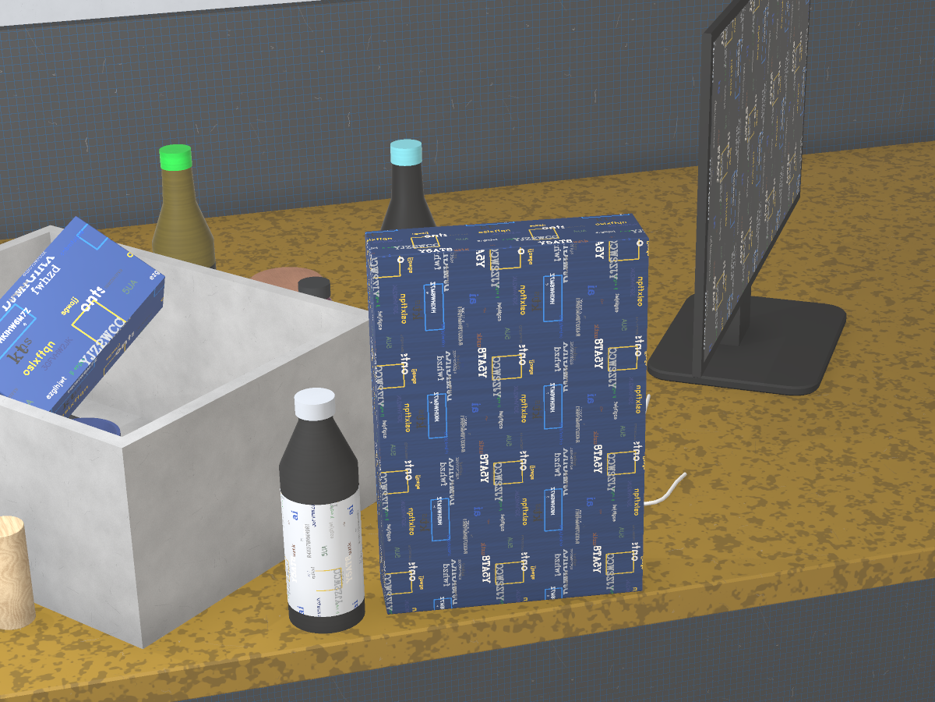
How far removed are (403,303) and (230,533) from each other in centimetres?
25.6

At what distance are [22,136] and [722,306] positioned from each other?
0.918 m

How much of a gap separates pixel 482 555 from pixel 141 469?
0.890ft

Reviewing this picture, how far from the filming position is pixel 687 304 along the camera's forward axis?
2028 millimetres

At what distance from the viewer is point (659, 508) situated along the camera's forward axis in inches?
64.54

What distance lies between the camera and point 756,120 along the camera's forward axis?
1.817 m

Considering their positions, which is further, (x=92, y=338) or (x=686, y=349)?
(x=686, y=349)

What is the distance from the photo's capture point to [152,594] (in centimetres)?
144.7

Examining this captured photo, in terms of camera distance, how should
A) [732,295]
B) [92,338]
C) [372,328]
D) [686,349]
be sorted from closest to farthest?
1. [372,328]
2. [92,338]
3. [732,295]
4. [686,349]

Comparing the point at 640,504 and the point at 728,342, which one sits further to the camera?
the point at 728,342

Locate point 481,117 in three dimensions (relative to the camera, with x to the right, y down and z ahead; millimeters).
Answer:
(17, -290, 2380)

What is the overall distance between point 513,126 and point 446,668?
78.3cm

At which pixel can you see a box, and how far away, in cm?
(509, 409), 143.4 cm

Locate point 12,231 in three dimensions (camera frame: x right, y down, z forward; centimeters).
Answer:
(-54.2, -14.2, 228.2)

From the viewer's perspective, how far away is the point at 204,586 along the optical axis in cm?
149.6

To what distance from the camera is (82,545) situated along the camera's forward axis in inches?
57.20

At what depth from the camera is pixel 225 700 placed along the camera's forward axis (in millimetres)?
2611

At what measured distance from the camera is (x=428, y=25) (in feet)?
7.600
